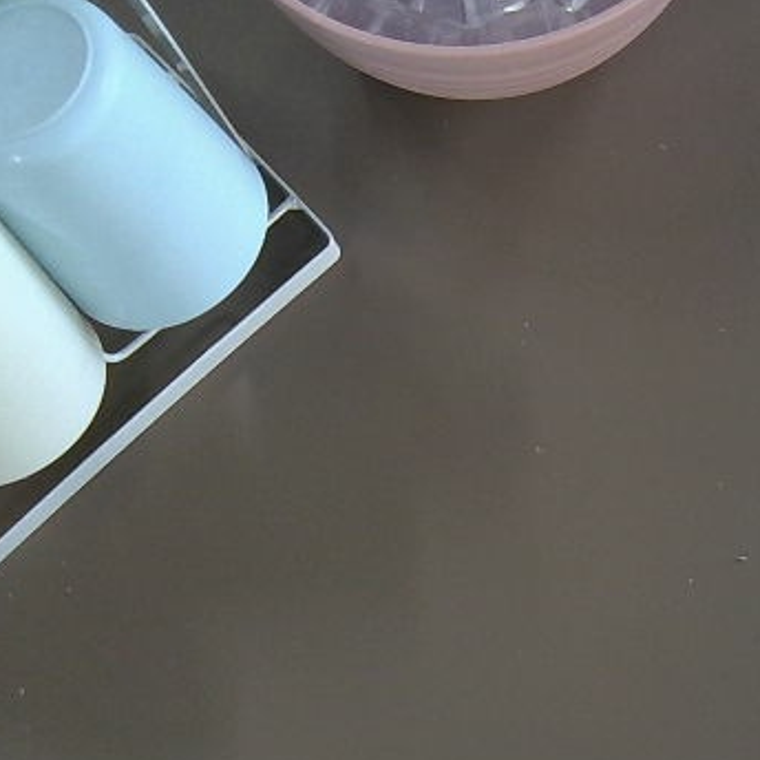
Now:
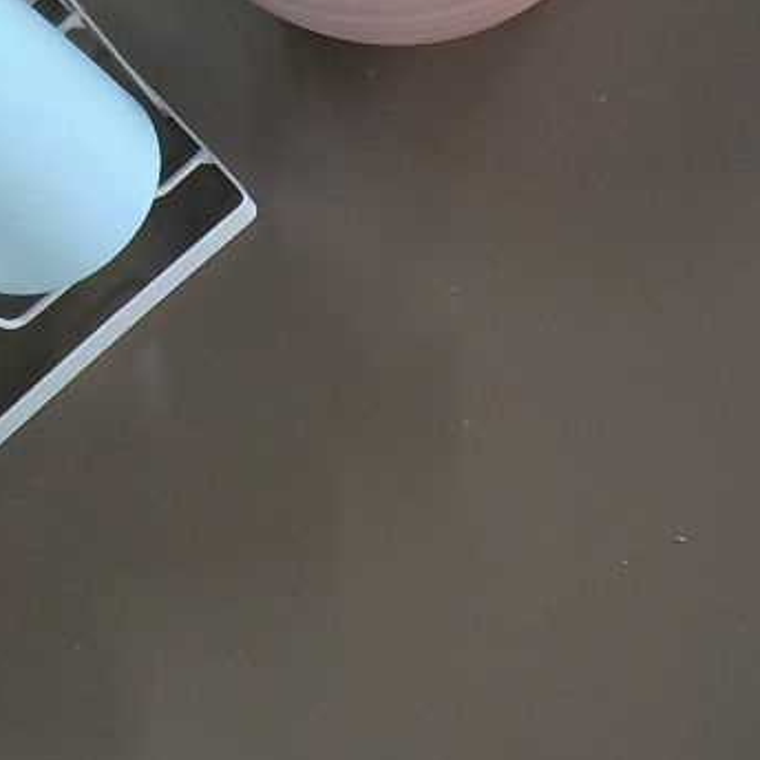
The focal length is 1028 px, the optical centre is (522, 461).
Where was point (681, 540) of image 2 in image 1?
[742, 560]
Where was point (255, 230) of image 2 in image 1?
[338, 271]
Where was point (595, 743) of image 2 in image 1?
[663, 753]
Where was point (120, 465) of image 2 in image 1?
[212, 490]
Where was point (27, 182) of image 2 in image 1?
[159, 229]
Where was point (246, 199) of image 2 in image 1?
[331, 243]
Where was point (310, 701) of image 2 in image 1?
[392, 713]
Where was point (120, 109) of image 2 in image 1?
[236, 162]
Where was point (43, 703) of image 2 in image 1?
[139, 716]
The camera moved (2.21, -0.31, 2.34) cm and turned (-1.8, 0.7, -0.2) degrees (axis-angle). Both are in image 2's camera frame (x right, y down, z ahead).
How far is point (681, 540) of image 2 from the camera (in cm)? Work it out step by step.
Same point in image 1: (742, 560)
Lens distortion: small
Corrected for the turn = (742, 560) rotated by (1.8, -0.7, 0.2) degrees = (728, 528)
Parallax in x = 728 − 681 = 47 px
Pixels from centre = 728 − 522 = 206 px
Depth = (focal length × move right − pixels from centre × move ahead) ÷ parallax = (1028 × 2.21 − 206 × 2.34) ÷ 47 = (2271.88 − 482.04) ÷ 47 = 1789.84 ÷ 47 = 38.1 cm
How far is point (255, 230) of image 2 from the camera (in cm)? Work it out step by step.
Same point in image 1: (338, 271)
Lens distortion: small
Corrected for the turn = (338, 271) rotated by (1.8, -0.7, 0.2) degrees = (325, 236)
Parallax in x = 325 − 255 = 70 px
Pixels from centre = 325 − 522 = -197 px
Depth = (focal length × move right − pixels from centre × move ahead) ÷ parallax = (1028 × 2.21 − (-197) × 2.34) ÷ 70 = (2271.88 − (-460.98)) ÷ 70 = 2732.86 ÷ 70 = 39.0 cm
